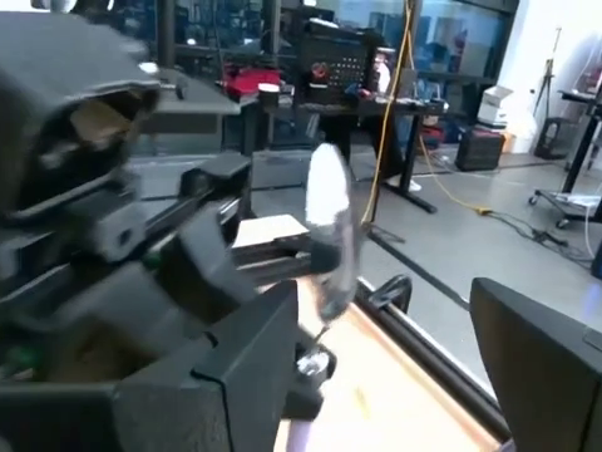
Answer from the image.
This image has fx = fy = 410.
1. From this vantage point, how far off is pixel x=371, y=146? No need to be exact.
341 cm.
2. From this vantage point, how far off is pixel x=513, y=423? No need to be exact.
8 cm.
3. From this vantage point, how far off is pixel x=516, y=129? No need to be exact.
500 cm.
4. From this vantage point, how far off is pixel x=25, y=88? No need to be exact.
10 cm.
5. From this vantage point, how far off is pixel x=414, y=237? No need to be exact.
267 cm.
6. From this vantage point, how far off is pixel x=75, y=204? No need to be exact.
13 cm.
